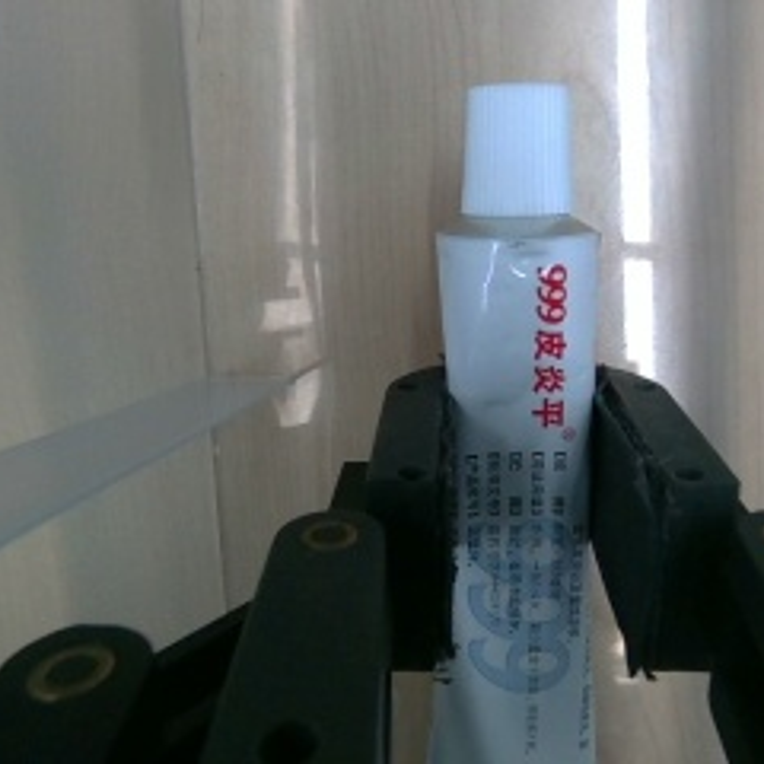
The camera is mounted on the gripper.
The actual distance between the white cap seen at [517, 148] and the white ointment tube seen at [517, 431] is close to 3 cm.
